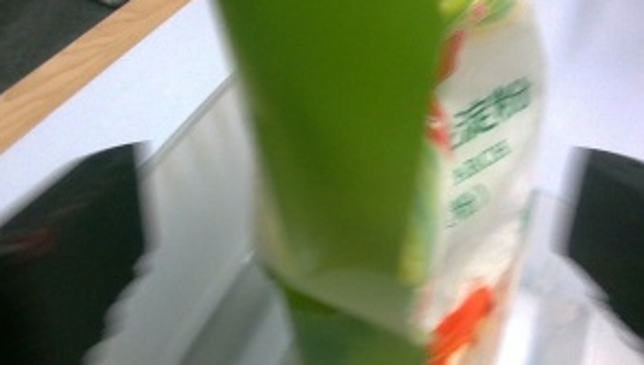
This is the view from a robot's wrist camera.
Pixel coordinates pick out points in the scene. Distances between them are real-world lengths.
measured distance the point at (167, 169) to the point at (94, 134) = 55 mm
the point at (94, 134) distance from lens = 280 mm
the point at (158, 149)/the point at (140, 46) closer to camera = the point at (158, 149)
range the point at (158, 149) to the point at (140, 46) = 101 mm
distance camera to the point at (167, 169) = 266 mm
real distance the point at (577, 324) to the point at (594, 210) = 166 mm
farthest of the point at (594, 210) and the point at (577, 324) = the point at (577, 324)
